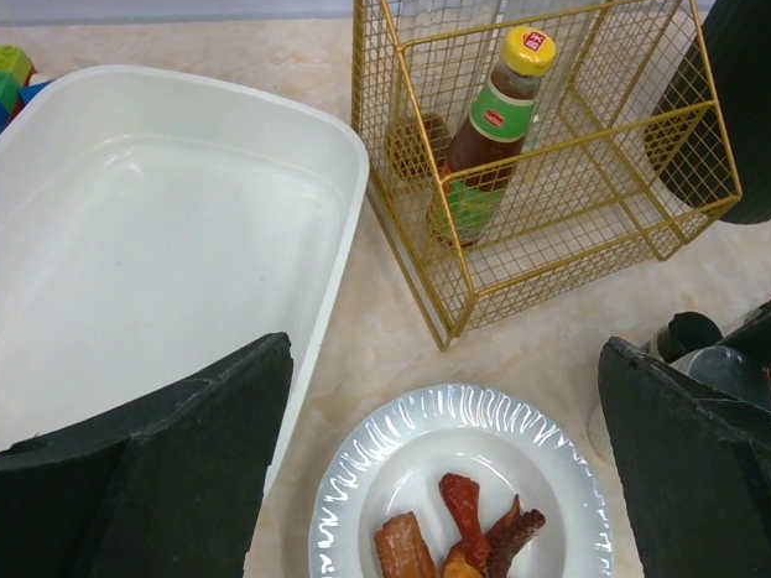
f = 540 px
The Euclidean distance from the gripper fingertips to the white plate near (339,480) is 25.4 cm.
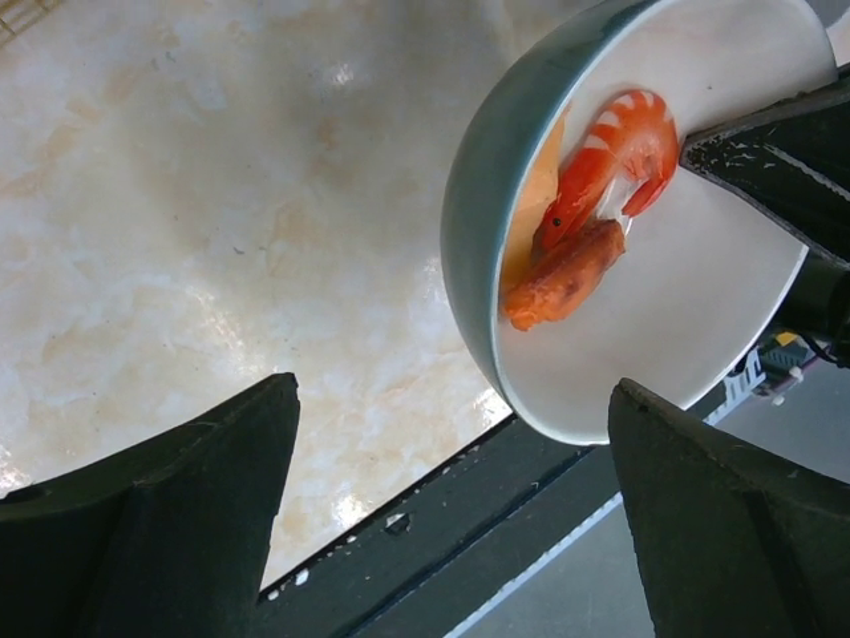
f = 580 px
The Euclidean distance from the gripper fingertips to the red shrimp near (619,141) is 12.9 cm.
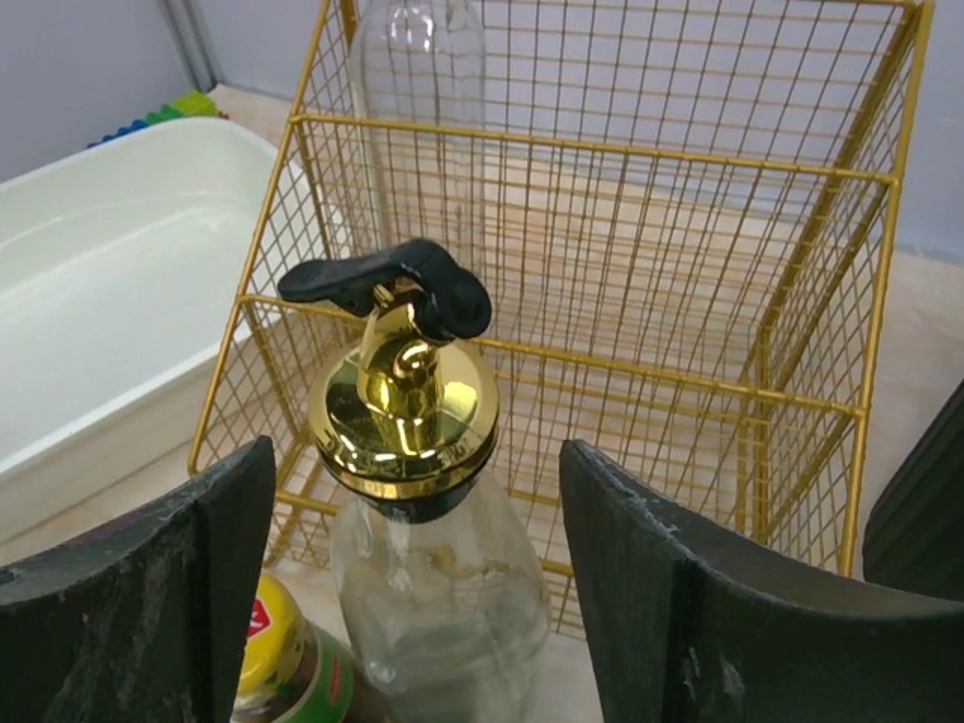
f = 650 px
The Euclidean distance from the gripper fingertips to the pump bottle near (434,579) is 2.7 cm.
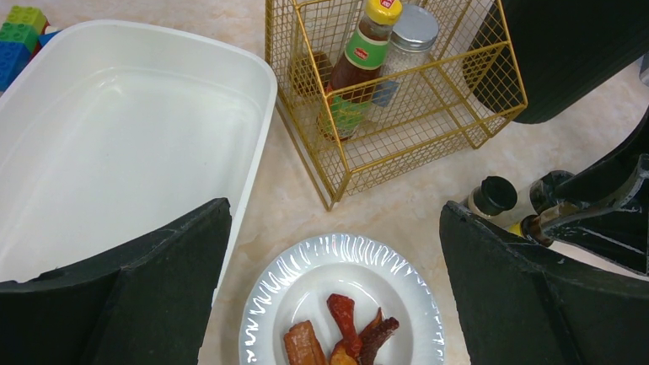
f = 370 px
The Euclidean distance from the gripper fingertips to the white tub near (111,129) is 42.7 cm.
